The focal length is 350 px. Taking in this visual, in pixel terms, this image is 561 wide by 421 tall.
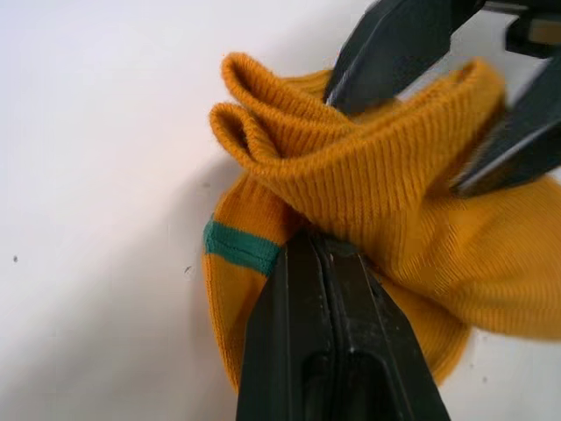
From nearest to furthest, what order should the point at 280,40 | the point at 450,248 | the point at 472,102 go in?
the point at 472,102 → the point at 450,248 → the point at 280,40

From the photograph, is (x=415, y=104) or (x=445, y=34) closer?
(x=415, y=104)

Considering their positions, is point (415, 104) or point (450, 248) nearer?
point (415, 104)

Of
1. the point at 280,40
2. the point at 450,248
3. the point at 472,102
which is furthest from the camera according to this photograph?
the point at 280,40

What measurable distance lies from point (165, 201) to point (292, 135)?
55mm

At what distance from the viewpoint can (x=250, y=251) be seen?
8.8cm

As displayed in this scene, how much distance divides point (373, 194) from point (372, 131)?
0.047 feet

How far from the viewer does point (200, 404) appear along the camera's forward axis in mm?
82

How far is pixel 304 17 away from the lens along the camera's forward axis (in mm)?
173

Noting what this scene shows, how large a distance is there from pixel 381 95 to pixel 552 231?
5.9 centimetres

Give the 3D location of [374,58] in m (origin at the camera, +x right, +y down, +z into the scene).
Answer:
(0.027, -0.043, 0.098)

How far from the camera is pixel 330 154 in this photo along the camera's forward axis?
63 mm

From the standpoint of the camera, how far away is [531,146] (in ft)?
0.24

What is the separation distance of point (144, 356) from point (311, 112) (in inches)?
2.86

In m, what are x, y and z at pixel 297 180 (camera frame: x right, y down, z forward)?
(0.003, -0.006, 0.066)

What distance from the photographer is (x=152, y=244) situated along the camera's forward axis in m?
0.10

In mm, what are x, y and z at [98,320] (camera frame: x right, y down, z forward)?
(-48, 29, 90)

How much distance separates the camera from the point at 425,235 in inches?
3.48

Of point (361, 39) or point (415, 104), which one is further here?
point (361, 39)

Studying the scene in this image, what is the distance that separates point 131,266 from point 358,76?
8.1 cm

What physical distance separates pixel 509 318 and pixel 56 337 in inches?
4.55

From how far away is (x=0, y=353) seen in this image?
0.08 metres

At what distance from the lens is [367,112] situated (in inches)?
3.96
